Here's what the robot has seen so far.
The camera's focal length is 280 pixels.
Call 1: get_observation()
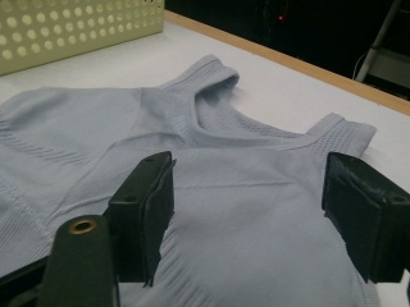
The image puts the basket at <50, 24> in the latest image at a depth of 33.5 cm.
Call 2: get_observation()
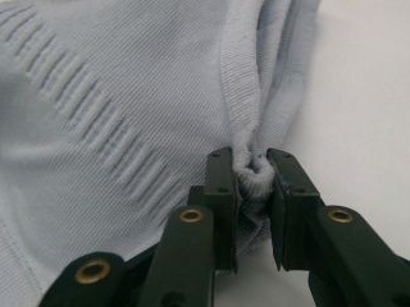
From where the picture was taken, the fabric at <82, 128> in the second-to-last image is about 22.4 cm away.
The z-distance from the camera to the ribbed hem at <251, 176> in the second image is 8.9 cm.
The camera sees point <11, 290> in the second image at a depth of 9.5 cm.
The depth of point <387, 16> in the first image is 130.9 cm.
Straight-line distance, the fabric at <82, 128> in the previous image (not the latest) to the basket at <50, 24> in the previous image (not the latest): 19.1 cm.
